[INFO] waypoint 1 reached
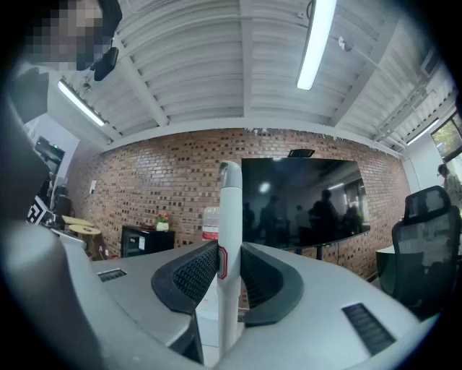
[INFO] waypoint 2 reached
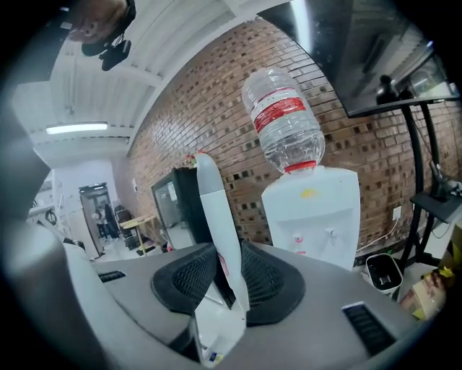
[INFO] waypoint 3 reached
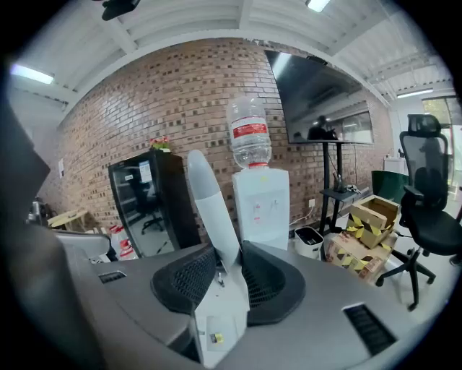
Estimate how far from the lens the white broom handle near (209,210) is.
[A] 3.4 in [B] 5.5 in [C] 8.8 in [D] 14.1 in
A
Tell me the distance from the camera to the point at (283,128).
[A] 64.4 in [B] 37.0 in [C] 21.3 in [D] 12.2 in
B
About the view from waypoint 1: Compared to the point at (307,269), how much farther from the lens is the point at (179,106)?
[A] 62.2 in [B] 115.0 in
A
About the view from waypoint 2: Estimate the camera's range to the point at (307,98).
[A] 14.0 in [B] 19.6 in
B
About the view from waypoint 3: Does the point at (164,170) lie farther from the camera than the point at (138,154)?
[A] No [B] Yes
A
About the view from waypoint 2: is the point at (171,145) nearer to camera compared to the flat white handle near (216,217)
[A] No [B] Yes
A
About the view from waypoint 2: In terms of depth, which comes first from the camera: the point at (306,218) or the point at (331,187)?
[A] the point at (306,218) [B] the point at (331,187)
B
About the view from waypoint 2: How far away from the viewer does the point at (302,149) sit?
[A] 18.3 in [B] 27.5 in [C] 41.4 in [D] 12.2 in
D
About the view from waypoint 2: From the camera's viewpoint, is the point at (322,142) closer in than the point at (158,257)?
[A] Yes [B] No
B
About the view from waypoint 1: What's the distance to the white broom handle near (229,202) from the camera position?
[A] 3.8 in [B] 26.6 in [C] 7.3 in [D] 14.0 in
A
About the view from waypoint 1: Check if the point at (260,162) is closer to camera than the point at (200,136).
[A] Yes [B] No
A
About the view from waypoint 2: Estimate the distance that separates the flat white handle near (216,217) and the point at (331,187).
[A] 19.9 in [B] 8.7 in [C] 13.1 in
C
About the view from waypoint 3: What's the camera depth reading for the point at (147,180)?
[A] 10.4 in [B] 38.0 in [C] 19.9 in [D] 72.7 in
C
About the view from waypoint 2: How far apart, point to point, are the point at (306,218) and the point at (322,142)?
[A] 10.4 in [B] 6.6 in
A
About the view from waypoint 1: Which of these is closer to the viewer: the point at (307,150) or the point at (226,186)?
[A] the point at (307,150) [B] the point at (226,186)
B
